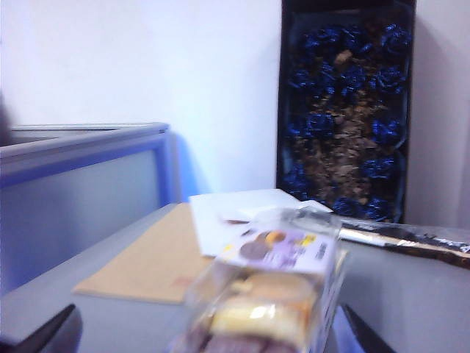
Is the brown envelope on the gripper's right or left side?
left
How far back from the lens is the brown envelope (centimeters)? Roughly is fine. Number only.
30
